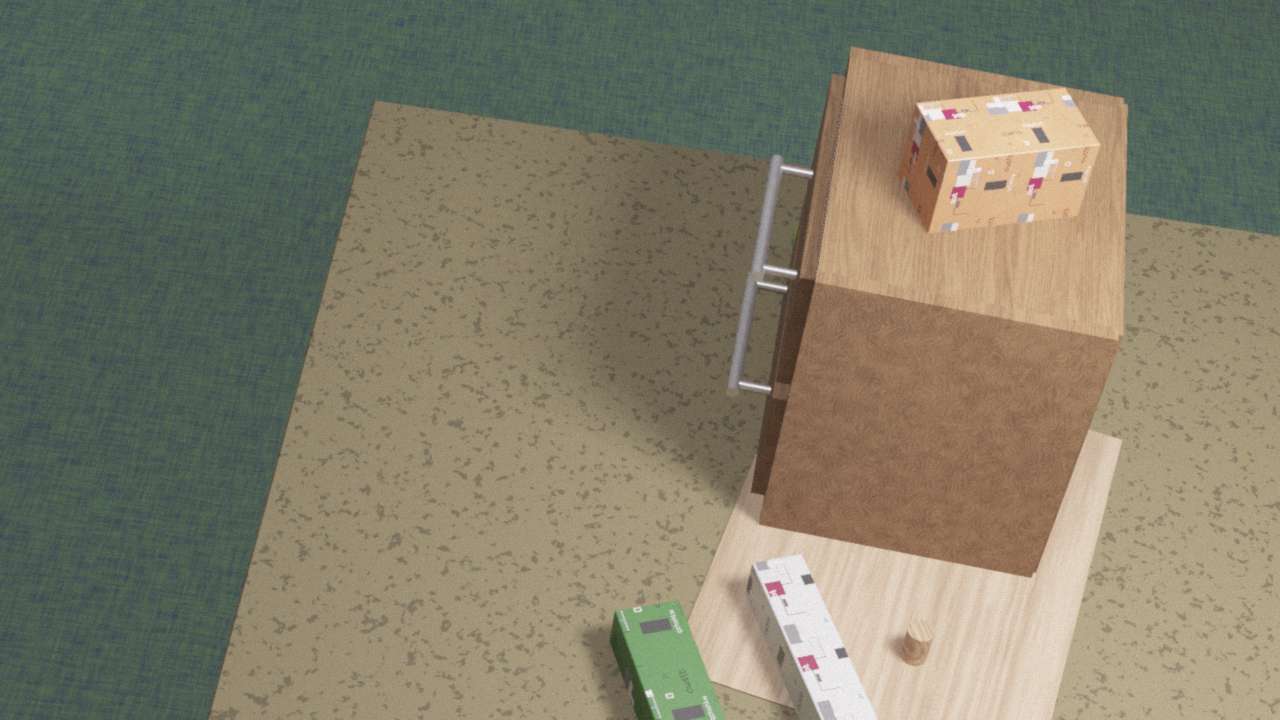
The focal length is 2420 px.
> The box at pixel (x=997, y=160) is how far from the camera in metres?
1.78
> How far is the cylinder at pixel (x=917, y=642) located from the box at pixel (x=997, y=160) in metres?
0.38
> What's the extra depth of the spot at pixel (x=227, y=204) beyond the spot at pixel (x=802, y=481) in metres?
1.38
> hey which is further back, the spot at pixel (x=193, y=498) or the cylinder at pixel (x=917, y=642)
spot at pixel (x=193, y=498)
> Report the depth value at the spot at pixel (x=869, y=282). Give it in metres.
1.77
